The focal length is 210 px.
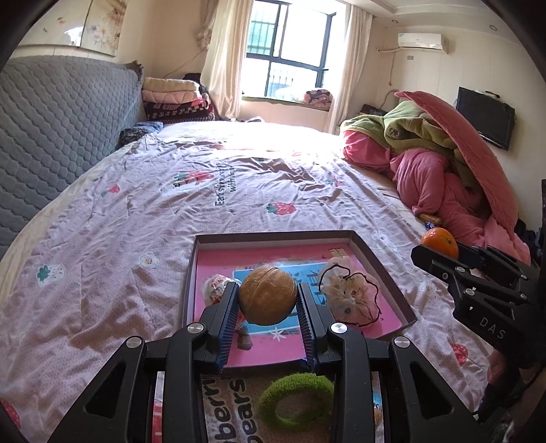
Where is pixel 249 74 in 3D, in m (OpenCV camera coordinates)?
(-0.316, -2.504, 2.604)

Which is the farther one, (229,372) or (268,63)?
(268,63)

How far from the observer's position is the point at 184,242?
0.361m

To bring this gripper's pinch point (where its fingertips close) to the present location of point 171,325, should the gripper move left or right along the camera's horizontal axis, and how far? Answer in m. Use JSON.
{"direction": "left", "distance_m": 0.128}

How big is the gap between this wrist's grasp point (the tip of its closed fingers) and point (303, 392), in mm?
111

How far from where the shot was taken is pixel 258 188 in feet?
1.847

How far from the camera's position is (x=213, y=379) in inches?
7.49

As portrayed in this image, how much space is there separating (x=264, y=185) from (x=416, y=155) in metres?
0.601

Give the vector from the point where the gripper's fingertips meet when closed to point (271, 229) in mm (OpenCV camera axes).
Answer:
(3, -43, 302)

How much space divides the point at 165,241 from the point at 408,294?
453mm

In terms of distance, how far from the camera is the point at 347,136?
3.206ft

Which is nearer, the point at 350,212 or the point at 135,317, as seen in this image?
the point at 135,317

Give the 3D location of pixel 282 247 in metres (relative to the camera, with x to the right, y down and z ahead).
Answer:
(0.022, 0.025, 0.384)

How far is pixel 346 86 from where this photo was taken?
2.313 m

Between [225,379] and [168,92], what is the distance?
75.59 inches

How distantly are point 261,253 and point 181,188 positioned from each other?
29.7cm

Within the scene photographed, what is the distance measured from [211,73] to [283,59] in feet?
4.933

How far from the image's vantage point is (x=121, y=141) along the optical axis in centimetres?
91.2

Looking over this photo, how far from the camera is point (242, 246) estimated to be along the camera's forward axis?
14.59 inches

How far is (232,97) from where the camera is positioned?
215.6cm

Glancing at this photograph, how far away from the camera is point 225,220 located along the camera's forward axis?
43.8 cm

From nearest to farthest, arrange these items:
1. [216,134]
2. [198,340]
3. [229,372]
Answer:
[198,340]
[229,372]
[216,134]

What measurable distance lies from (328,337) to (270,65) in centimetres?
376.2

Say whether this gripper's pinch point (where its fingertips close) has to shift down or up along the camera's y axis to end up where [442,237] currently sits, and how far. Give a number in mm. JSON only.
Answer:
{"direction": "up", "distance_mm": 32}

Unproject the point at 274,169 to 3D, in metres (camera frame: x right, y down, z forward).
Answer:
(0.015, -0.217, 0.691)

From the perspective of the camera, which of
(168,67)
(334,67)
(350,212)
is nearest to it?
(350,212)
